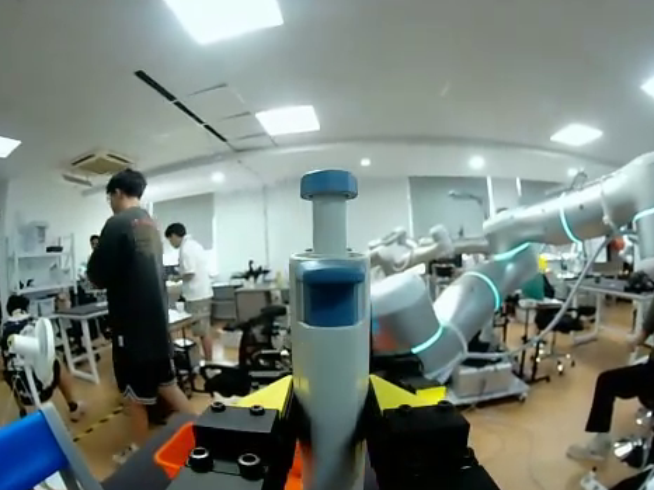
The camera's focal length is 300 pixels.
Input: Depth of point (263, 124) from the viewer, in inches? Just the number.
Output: 117.6
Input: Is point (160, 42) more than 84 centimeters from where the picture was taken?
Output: Yes
